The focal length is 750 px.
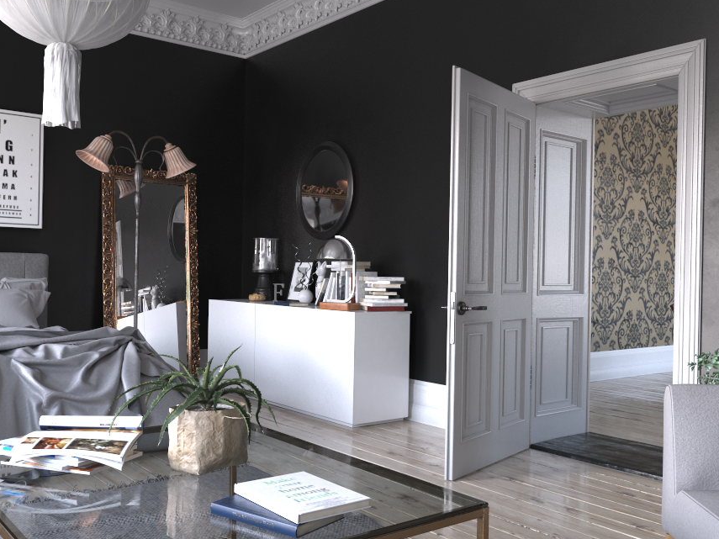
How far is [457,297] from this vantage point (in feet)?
14.0

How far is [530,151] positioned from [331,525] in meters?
3.69

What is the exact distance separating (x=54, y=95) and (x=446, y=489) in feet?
8.58

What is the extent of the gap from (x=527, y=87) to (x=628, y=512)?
112 inches

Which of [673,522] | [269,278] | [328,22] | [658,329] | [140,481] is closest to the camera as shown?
[140,481]

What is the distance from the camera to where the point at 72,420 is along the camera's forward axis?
2400mm

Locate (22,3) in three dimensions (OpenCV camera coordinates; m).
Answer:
(-1.49, -1.17, 3.32)

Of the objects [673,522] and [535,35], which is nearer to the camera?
[673,522]

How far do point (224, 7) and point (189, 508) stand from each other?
6.79 meters

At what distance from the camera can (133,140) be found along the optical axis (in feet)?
24.7

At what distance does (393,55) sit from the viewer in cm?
630

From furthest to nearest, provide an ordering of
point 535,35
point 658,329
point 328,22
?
1. point 658,329
2. point 328,22
3. point 535,35

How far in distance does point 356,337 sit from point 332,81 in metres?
2.67

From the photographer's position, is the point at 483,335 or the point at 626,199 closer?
the point at 483,335

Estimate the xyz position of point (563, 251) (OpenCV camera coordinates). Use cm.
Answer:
(148, -13, 541)

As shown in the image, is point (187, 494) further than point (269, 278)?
No

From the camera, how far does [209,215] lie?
8055 mm

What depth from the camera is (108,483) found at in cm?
215

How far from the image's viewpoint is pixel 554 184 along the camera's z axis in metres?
5.34

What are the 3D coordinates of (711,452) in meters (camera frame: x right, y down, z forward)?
(1.24, 0.64, 2.59)

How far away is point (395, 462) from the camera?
4.65 metres

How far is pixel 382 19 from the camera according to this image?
6420mm

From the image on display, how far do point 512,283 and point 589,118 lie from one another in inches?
60.9
